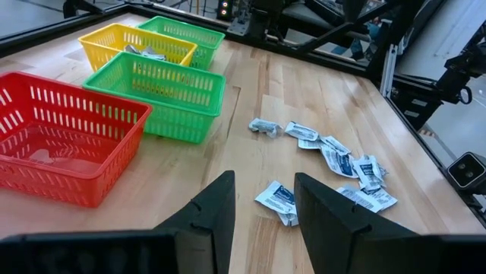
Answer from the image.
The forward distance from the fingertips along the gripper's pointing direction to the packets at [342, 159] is 0.236 m.
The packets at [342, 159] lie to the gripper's right.
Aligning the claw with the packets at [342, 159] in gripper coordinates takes 0.133 m to the right and 0.097 m down.
